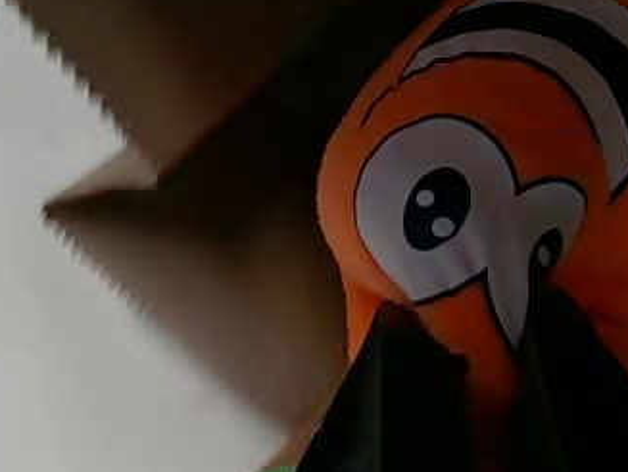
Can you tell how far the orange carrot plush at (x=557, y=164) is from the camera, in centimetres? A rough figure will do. 8 cm.
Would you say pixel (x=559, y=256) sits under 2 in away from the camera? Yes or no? No.
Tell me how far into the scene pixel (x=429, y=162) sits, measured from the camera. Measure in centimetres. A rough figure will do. 8 cm.
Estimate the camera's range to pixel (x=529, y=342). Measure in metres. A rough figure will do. 0.07 m.
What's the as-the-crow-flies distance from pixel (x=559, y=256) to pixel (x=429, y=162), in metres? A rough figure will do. 0.02 m.
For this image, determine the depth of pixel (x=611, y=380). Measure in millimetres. 69 mm.
